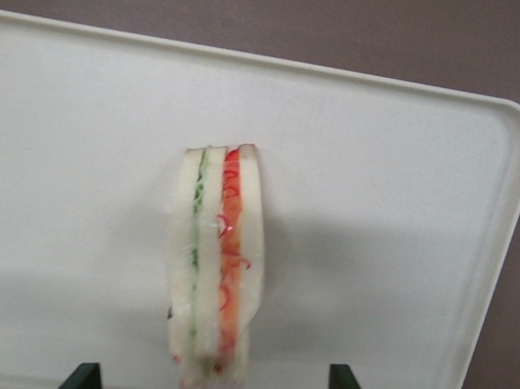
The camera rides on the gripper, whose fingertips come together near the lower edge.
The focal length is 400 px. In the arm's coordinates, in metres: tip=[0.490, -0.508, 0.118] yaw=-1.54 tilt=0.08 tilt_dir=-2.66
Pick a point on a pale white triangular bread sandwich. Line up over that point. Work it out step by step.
Pale white triangular bread sandwich: at (216, 270)
Where the gripper would land: (220, 335)
Error right in the image ≈ -0.002 m
Error up in the image ≈ 0.029 m
Image right, in the arm's axes = (cos(yaw), sin(yaw)) = (cos(-1.54), sin(-1.54)) = (0.031, -1.000)
Image up, in the arm's axes = (-sin(yaw), cos(yaw)) = (1.000, 0.031)
Move = error right × image right + error up × image up = -0.002 × (0.031, -1.000) + 0.029 × (1.000, 0.031) = (0.029, 0.003) m
Target = tip + move = (0.490, -0.508) + (0.029, 0.003) = (0.519, -0.505) m
Distance to move = √(0.029² + 0.003²) = 0.029 m
Lined up before the move (within 0.02 m)? 0.029 ≥ 0.02, so no
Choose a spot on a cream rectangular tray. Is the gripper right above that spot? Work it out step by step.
Cream rectangular tray: at (409, 197)
Where the gripper would land: (220, 335)
Error right in the image ≈ 0.129 m
Error up in the image ≈ 0.054 m
Image right, in the arm's axes = (cos(yaw), sin(yaw)) = (cos(-1.54), sin(-1.54)) = (0.031, -1.000)
Image up, in the arm's axes = (-sin(yaw), cos(yaw)) = (1.000, 0.031)
Move = error right × image right + error up × image up = 0.129 × (0.031, -1.000) + 0.054 × (1.000, 0.031) = (0.058, -0.127) m
Target = tip + move = (0.490, -0.508) + (0.058, -0.127) = (0.548, -0.635) m
Distance to move = √(0.058² + (-0.127)²) = 0.140 m
Lined up (within 0.02 m)? 0.140 ≥ 0.02, so no
